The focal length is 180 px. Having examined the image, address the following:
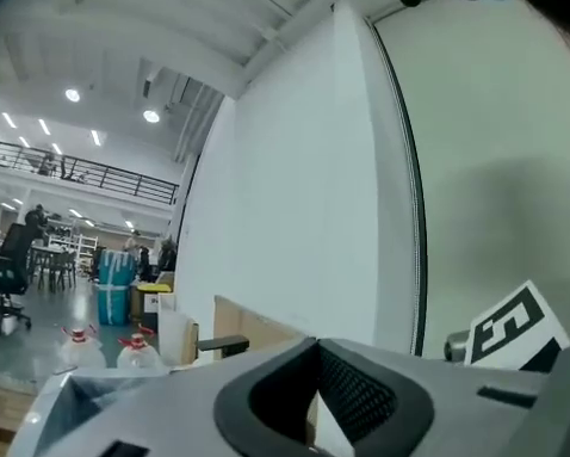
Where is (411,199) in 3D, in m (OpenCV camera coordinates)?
(0.325, -0.084, 0.398)

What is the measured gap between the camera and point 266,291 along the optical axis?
447 mm

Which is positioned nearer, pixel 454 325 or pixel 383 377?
pixel 383 377

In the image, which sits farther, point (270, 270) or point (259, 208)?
point (259, 208)

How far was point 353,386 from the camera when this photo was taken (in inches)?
2.37

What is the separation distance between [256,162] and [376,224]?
23.00 inches

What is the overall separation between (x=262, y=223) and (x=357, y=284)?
358 millimetres

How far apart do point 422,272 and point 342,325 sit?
0.864ft

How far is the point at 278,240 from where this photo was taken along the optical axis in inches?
17.98

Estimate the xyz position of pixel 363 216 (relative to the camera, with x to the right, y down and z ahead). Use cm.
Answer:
(12.2, -2.1, 26.6)

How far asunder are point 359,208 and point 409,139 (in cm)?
38.9

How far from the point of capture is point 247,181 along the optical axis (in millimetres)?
728

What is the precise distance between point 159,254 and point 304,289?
4.55 meters

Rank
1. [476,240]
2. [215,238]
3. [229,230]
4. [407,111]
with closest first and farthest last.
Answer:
[476,240] < [407,111] < [229,230] < [215,238]

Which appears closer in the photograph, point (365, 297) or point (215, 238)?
point (365, 297)

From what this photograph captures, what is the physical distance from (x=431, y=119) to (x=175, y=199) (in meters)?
6.24

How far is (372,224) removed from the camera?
248 mm

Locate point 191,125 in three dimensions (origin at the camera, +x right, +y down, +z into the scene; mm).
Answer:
(-2593, -2806, 4515)

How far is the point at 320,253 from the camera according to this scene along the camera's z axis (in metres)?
0.33

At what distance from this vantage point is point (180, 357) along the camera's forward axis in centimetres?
104.2

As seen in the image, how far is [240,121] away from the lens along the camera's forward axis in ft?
3.88

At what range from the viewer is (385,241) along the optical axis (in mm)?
252

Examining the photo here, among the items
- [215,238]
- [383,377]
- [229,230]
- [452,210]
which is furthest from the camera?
[215,238]
